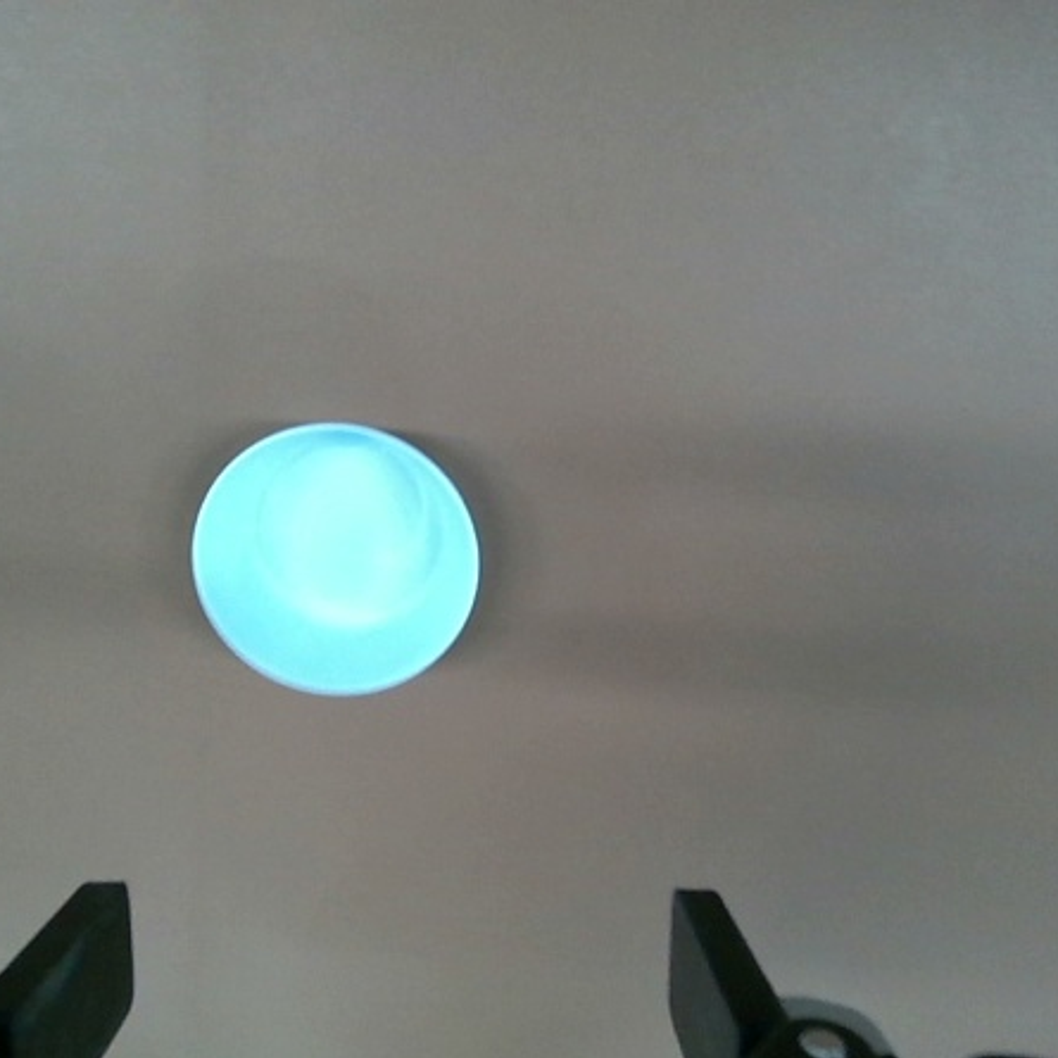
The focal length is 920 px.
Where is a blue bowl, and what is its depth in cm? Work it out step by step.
Location: (336, 559)
Edge pixels: (191, 559), (479, 559)
Size in the image = 479 - 191 = 288 px
Real size ~ 12.2 cm
Distance = focal length * real size / size in the image = 920 * 12.2 / 288 = 39.0 cm
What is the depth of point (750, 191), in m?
0.377
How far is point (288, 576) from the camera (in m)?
0.430
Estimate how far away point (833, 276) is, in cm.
38.8
